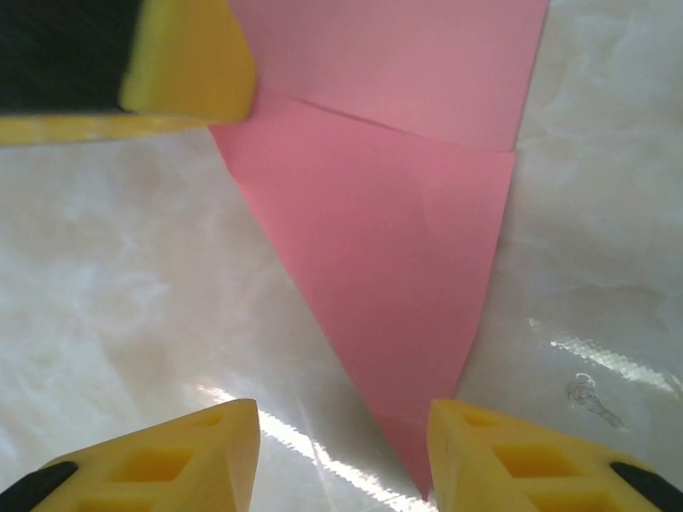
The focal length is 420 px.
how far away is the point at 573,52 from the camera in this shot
Around 107mm

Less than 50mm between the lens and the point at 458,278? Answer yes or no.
No

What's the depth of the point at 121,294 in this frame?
Around 141mm

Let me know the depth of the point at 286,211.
Around 125mm

